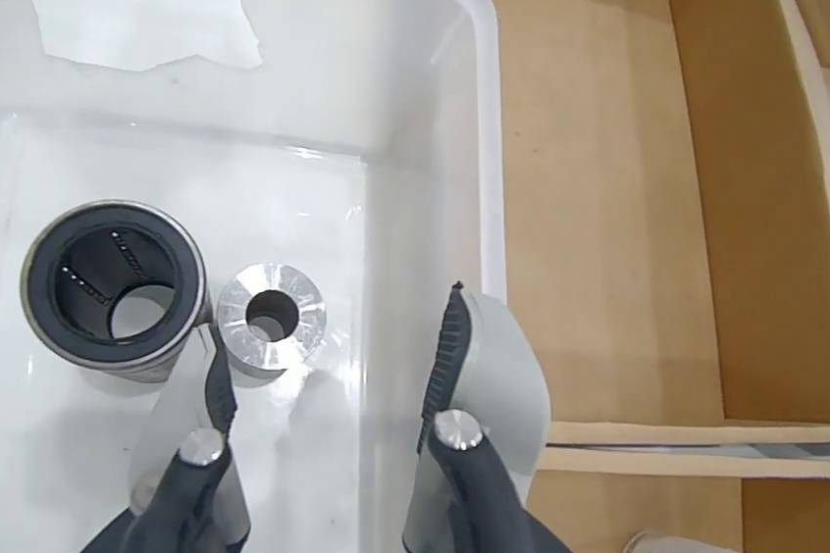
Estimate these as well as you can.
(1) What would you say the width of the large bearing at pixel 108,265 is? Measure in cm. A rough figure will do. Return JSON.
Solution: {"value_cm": 5}
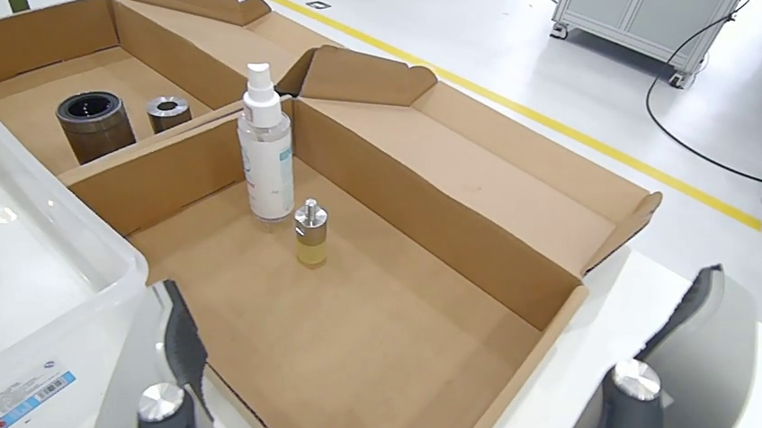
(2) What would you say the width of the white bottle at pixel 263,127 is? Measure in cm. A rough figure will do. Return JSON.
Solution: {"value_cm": 4}
